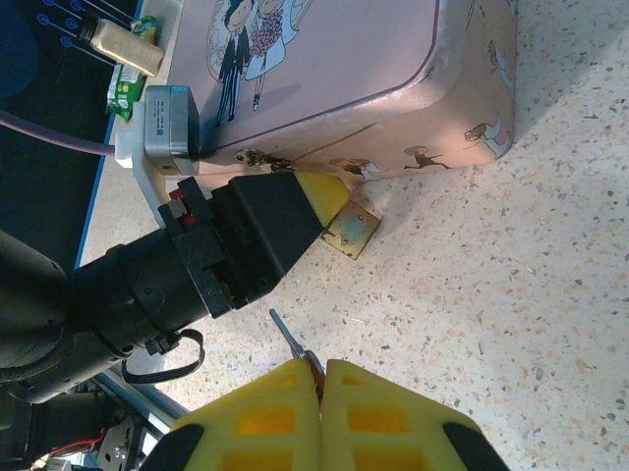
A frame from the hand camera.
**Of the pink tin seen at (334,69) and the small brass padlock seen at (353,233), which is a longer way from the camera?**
small brass padlock

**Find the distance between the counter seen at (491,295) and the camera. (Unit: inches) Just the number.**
7.4

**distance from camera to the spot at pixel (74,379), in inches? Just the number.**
7.7

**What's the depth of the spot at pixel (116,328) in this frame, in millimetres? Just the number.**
189

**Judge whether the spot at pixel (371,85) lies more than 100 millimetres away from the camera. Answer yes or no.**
yes

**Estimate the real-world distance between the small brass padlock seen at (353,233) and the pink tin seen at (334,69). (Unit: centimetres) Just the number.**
9.7

